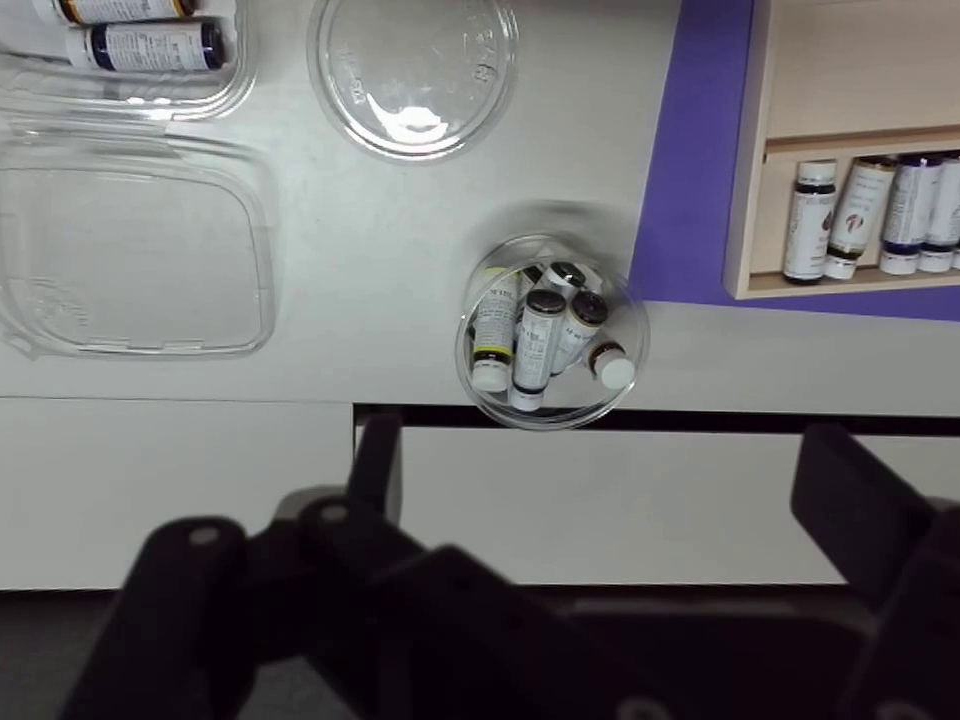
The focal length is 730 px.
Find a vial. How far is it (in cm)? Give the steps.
Pixel: (814, 186)
Opposite edges: (801, 284), (820, 161)
Size in pixels = sqrt((820 - 801)^2 + (284 - 161)^2) = 124 px
Physical size: about 7.8 cm
Distance = focal length * physical size / size in pixels = 730 * 7.8 / 124 = 45.9 cm
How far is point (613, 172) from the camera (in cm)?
47.0
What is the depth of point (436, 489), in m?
0.576
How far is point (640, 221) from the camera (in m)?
0.486
